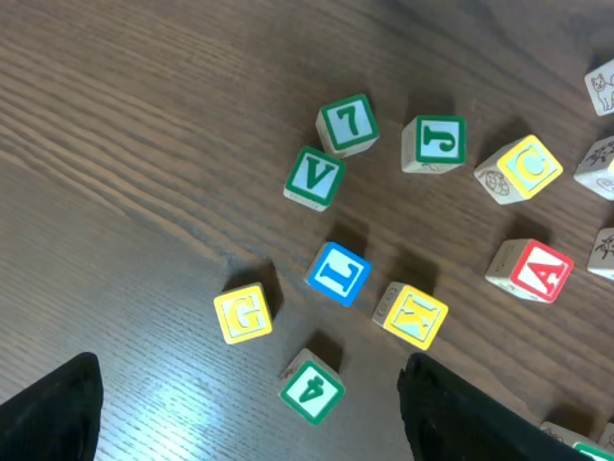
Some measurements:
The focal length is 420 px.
Question: Scanning the photo from right to left, which object comes up first: the green-lettered cube at 432,136 or the yellow-faced cube at 242,311?
Answer: The green-lettered cube

Question: From the camera's view, the space between the green-lettered cube at 432,136 and the yellow-faced cube at 242,311 lies on which side of the yellow-faced cube at 242,311, left or right?
Answer: Right

